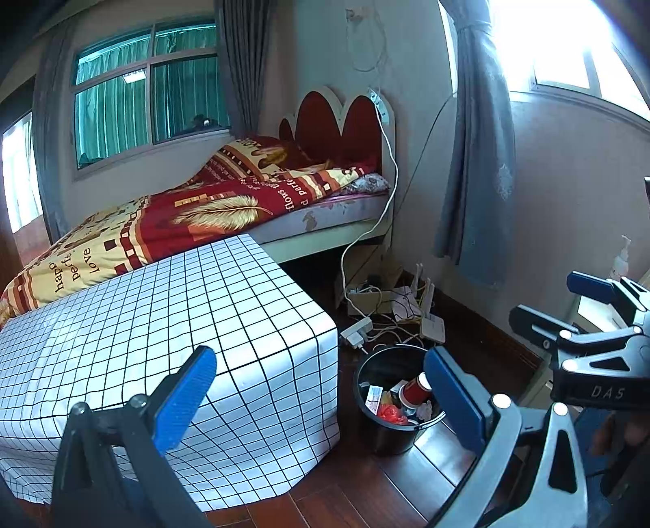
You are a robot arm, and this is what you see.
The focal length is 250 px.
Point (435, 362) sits 98 mm from the camera.
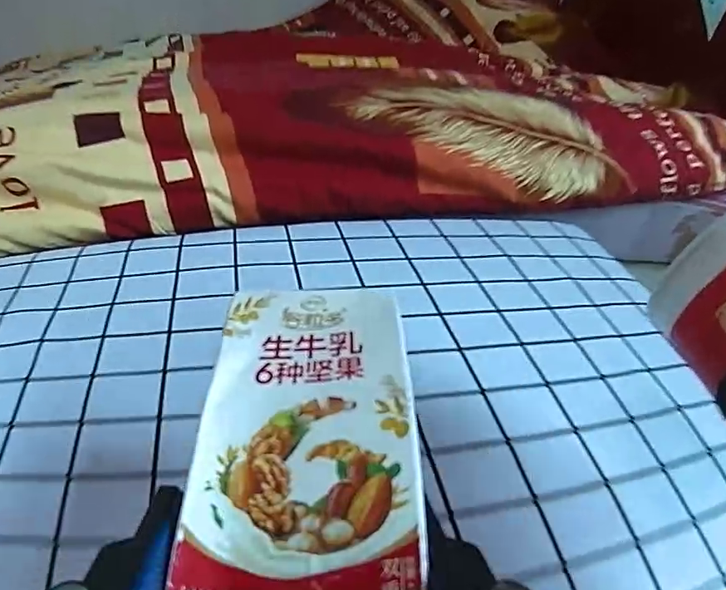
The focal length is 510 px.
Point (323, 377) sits 123 mm from the camera.
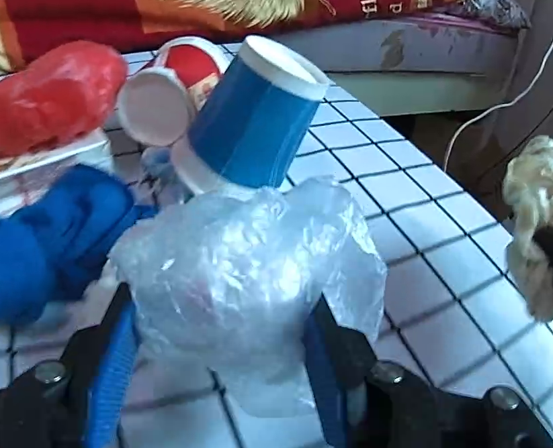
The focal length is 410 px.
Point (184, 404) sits 157 mm from the camera.
